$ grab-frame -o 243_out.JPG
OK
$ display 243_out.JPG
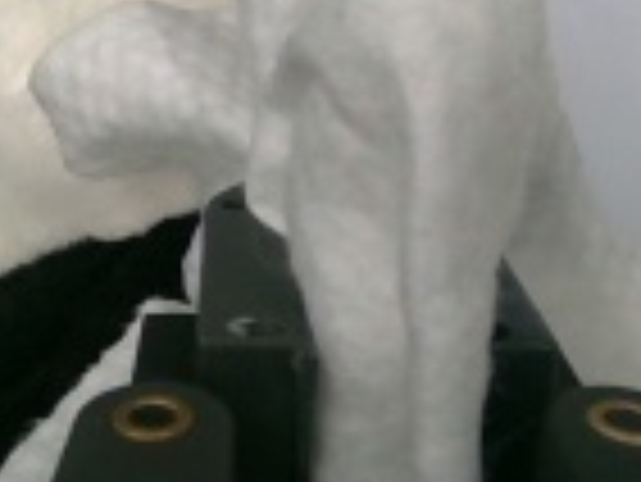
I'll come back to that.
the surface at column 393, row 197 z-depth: 7.6 centimeters
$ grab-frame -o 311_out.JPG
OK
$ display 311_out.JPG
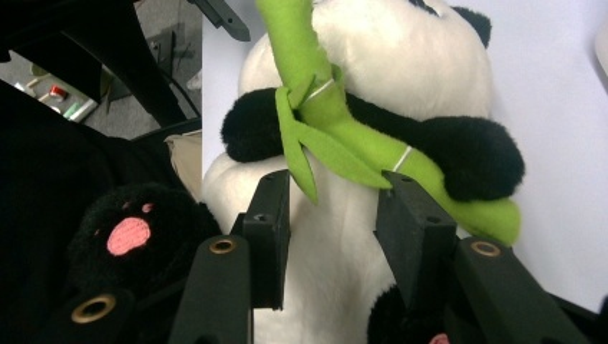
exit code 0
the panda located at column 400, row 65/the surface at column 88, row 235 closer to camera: The surface at column 88, row 235
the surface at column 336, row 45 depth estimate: 13.7 centimeters
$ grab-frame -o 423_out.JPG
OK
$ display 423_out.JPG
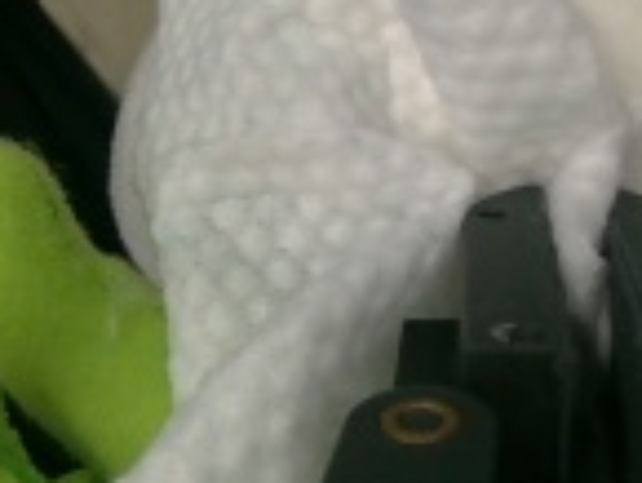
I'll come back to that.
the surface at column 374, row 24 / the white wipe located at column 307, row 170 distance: 1.8 centimeters
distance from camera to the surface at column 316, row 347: 8.6 centimeters
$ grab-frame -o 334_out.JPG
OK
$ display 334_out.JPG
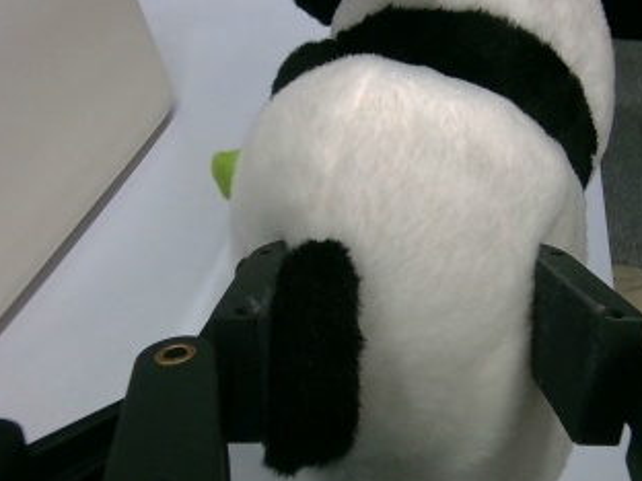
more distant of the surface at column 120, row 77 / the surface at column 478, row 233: The surface at column 120, row 77
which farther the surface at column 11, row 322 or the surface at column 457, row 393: The surface at column 11, row 322
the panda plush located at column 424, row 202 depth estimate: 8.4 centimeters
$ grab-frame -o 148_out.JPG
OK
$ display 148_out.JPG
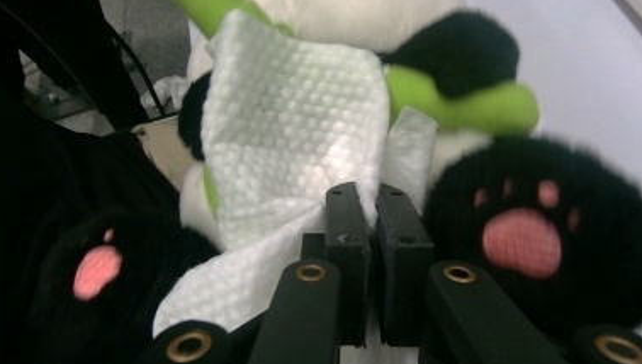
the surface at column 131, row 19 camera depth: 147.3 centimeters
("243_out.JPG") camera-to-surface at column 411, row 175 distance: 7.2 centimeters
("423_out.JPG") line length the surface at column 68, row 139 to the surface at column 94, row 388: 26.1 centimeters
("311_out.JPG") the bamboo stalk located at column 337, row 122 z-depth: 12.4 centimeters
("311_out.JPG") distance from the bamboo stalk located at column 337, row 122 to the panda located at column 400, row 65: 4.0 centimeters
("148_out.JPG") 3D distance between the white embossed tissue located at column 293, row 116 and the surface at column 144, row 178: 27.5 centimeters
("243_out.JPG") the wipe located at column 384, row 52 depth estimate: 6.9 centimeters
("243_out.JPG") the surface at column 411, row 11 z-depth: 6.8 centimeters
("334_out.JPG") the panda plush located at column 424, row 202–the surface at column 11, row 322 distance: 24.9 centimeters
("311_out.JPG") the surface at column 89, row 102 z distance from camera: 127.4 centimeters
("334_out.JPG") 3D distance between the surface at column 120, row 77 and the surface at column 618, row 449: 32.0 centimeters
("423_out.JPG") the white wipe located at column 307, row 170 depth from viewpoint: 9.6 centimeters
